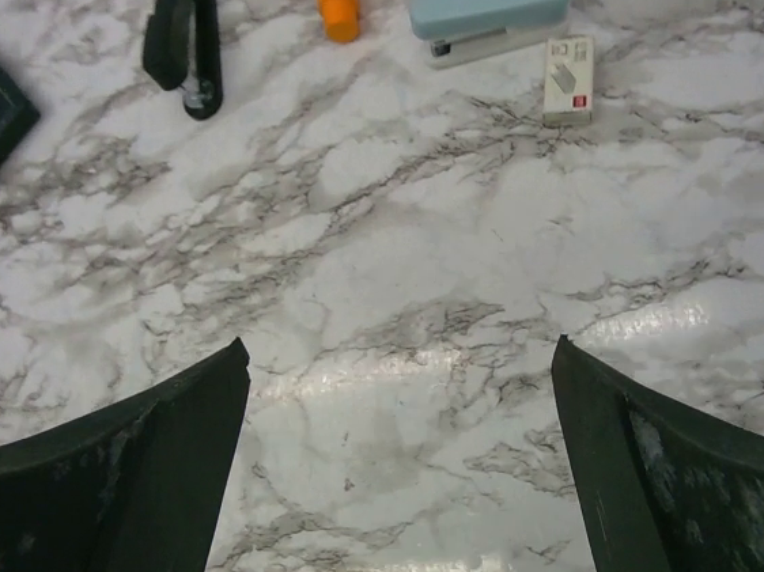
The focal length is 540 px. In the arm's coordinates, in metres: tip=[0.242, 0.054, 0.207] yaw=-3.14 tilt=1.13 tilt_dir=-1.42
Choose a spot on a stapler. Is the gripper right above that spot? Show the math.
Stapler: pixel (488, 15)
Where the gripper would land: (510, 391)
Offset right in the picture ~ 0.005 m (as if seen from straight overhead; perspective puts the point's pixel left of the landing spot)
Offset up in the picture ~ 0.238 m
Picture right, in the arm's axes = (cos(yaw), sin(yaw)) = (cos(-3.14), sin(-3.14)) = (-1.000, -0.002)
Picture up, in the arm's axes = (-sin(yaw), cos(yaw)) = (0.002, -1.000)
Move = offset right * picture right + offset up * picture up = 0.005 * (-1.000, -0.002) + 0.238 * (0.002, -1.000) = (-0.005, -0.238) m
Goal = tip + move = (0.242, 0.054) + (-0.005, -0.238) = (0.237, -0.184) m
Length of the move = sqrt((-0.005)**2 + (-0.238)**2) = 0.238 m
Lined up (within 0.02 m)? 0.238 >= 0.02, so no
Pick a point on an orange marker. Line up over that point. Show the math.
Orange marker: pixel (331, 4)
Where the gripper would land: (510, 391)
Offset right in the picture ~ -0.116 m
Offset up in the picture ~ 0.289 m
Picture right, in the arm's axes = (cos(yaw), sin(yaw)) = (cos(-3.14), sin(-3.14)) = (-1.000, -0.002)
Picture up, in the arm's axes = (-sin(yaw), cos(yaw)) = (0.002, -1.000)
Move = offset right * picture right + offset up * picture up = -0.116 * (-1.000, -0.002) + 0.289 * (0.002, -1.000) = (0.117, -0.289) m
Goal = tip + move = (0.242, 0.054) + (0.117, -0.289) = (0.359, -0.235) m
Length of the move = sqrt(0.117**2 + (-0.289)**2) = 0.312 m
Already lined up (within 0.02 m)? 0.312 >= 0.02, so no
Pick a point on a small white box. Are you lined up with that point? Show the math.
Small white box: pixel (570, 63)
Where the gripper would land: (510, 391)
Offset right in the picture ~ 0.052 m
Offset up in the picture ~ 0.208 m
Picture right, in the arm's axes = (cos(yaw), sin(yaw)) = (cos(-3.14), sin(-3.14)) = (-1.000, -0.002)
Picture up, in the arm's axes = (-sin(yaw), cos(yaw)) = (0.002, -1.000)
Move = offset right * picture right + offset up * picture up = 0.052 * (-1.000, -0.002) + 0.208 * (0.002, -1.000) = (-0.052, -0.208) m
Goal = tip + move = (0.242, 0.054) + (-0.052, -0.208) = (0.190, -0.154) m
Length of the move = sqrt((-0.052)**2 + (-0.208)**2) = 0.214 m
Lined up (within 0.02 m)? 0.214 >= 0.02, so no
